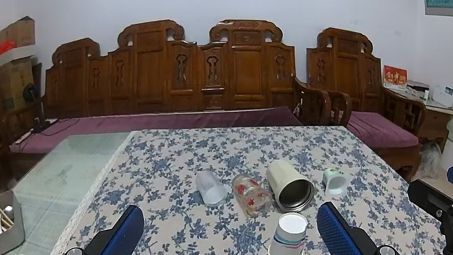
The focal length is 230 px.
(1) In image coordinates where y increases downward, which object has the bigger y value: the frosted plastic cup @ 209,188 or the white paper cup @ 287,244? Return JSON.
Solution: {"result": "the white paper cup"}
(2) Which way would a fan aimed from the white paper cup @ 287,244 at the frosted plastic cup @ 209,188 push the air, right or left as seen by the camera? Return JSON.
Solution: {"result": "left"}
(3) After turning the image 90 degrees counterclockwise, is the white paper cup @ 287,244 below or above the frosted plastic cup @ 209,188? Return JSON.
Solution: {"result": "above"}
